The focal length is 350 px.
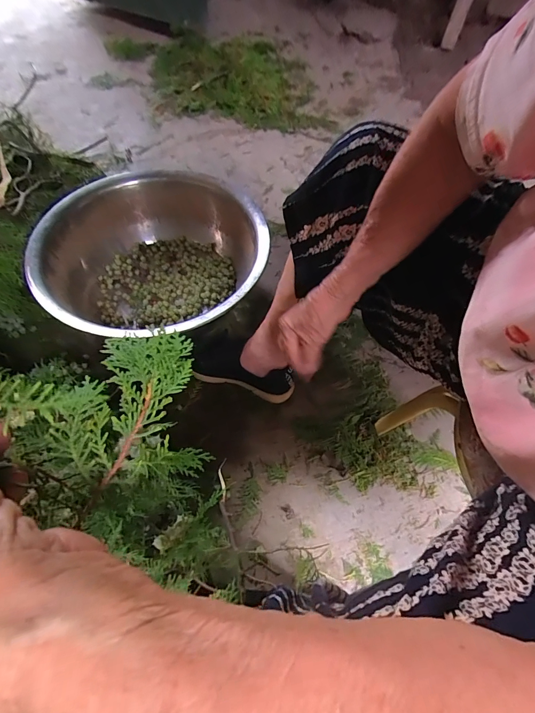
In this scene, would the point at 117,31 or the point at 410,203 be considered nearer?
the point at 410,203

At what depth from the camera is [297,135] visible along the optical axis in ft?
3.790

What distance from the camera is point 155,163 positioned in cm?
107.3

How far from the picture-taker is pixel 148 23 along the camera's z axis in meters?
1.472

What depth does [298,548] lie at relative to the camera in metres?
0.558

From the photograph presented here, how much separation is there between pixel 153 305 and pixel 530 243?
68.1 cm

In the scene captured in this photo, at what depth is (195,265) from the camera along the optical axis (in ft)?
2.736

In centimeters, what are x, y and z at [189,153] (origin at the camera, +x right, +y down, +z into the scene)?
(-23.3, -60.8, 105.2)

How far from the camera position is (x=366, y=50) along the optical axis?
155.4 cm

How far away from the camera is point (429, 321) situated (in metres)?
0.411

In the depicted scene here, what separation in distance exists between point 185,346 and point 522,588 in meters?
0.232

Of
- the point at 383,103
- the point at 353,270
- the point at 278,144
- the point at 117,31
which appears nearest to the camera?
the point at 353,270

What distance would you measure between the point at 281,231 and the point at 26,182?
585mm

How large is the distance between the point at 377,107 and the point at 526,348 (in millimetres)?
1448

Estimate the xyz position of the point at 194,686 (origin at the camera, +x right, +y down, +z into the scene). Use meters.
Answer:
(-0.018, 0.083, 0.088)

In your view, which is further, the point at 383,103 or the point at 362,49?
the point at 362,49

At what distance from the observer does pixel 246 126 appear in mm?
1175

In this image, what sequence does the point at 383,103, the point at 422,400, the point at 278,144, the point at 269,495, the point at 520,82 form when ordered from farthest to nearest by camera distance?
the point at 383,103 > the point at 278,144 > the point at 269,495 > the point at 422,400 > the point at 520,82

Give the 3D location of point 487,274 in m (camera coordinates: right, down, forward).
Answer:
(0.182, -0.068, 0.290)

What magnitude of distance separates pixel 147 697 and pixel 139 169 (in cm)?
122.3

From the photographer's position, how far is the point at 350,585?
0.535 m

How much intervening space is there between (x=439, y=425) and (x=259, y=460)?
34.7 cm

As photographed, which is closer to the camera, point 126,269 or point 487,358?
point 487,358
